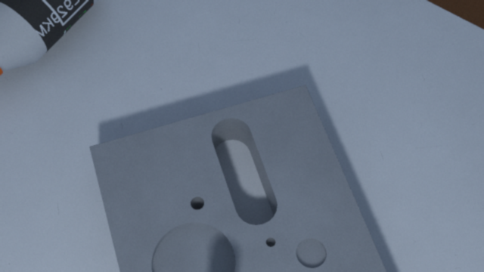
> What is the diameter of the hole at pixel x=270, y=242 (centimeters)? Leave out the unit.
0.6
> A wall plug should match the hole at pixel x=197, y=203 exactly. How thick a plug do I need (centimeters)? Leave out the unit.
0.9
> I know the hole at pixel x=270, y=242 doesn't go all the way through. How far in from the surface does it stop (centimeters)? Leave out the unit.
0.9
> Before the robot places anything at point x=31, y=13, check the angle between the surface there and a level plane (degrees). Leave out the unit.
34
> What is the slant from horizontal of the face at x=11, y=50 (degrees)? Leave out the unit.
63
